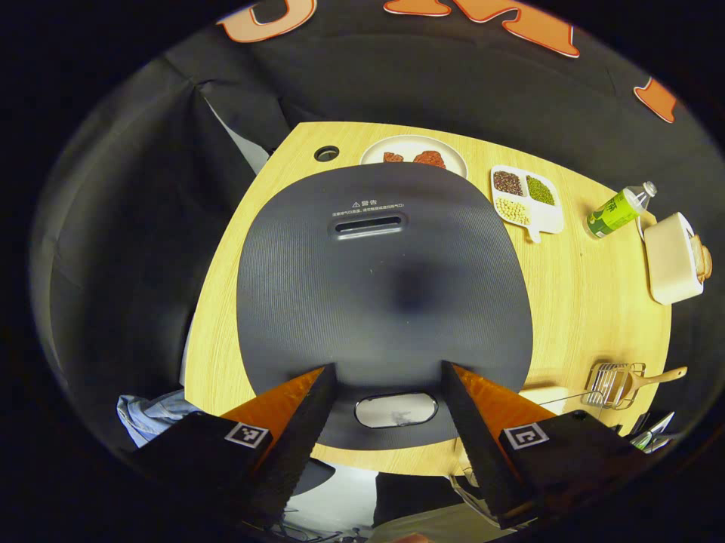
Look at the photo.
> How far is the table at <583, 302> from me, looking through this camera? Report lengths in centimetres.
28.9 centimetres.
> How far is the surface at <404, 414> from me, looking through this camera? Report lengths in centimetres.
13.2 centimetres.
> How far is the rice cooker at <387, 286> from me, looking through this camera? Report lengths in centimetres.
15.9 centimetres.
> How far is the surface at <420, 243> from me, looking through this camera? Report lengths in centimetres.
16.7 centimetres.
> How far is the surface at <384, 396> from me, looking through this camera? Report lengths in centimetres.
13.6 centimetres.
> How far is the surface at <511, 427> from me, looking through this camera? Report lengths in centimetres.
6.1 centimetres.
